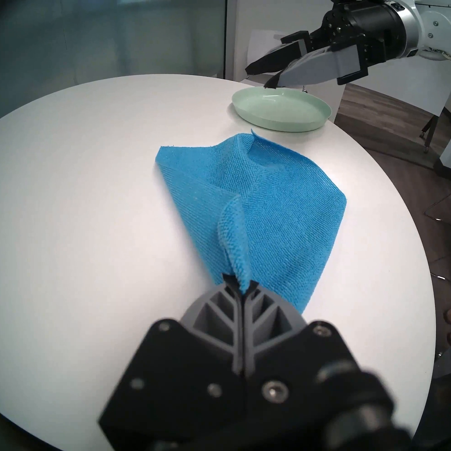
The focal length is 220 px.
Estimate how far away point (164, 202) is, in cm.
22.8
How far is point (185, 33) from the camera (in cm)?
111.3
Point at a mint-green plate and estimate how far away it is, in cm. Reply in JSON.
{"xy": [282, 108], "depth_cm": 42.2}
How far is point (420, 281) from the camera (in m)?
0.183
